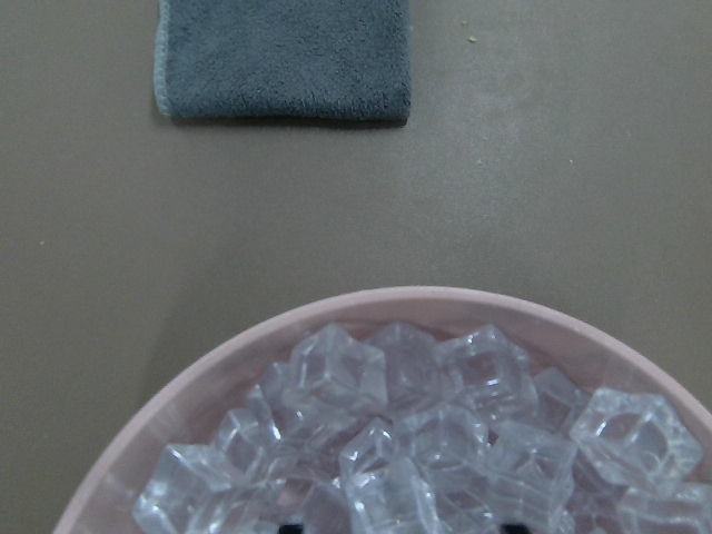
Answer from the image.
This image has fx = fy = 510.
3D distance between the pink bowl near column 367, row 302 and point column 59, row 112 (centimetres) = 20
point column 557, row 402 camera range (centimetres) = 16
